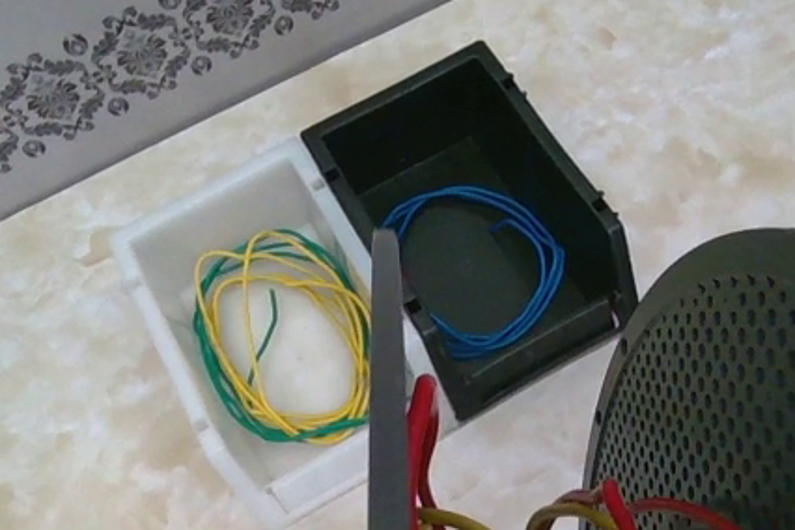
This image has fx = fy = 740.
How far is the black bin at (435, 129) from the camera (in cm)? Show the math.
Physical size ≈ 18.2 cm
Edge pixels: (405, 80), (561, 362)
Size in pixels = √((561 − 405)² + (362 − 80)²) = 322 px
Distance from the camera = focal length × physical size ÷ size in pixels = 740 × 18.2 ÷ 322 = 41.8 cm
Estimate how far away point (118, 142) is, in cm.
49.6
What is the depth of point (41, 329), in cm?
47.6
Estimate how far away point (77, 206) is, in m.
0.500
